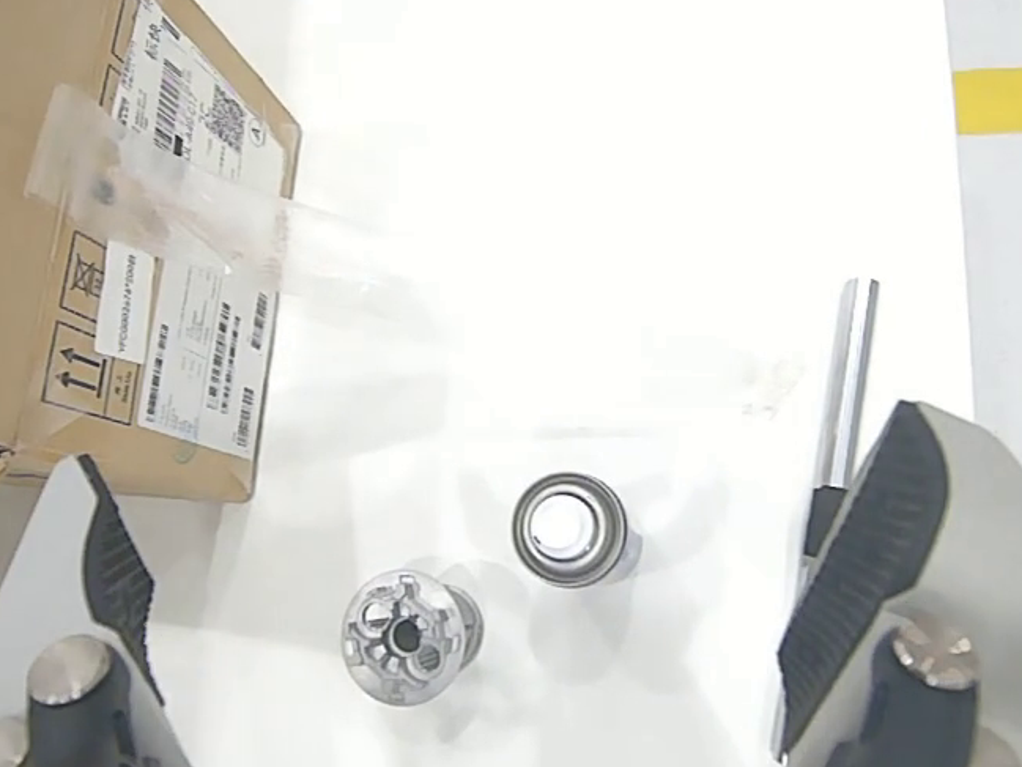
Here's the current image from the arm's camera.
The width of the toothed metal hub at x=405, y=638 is 0.057 meters.
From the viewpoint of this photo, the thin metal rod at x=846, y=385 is 0.360 meters away.
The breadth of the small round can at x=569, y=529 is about 0.042 meters.
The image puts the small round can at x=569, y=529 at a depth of 0.274 meters.
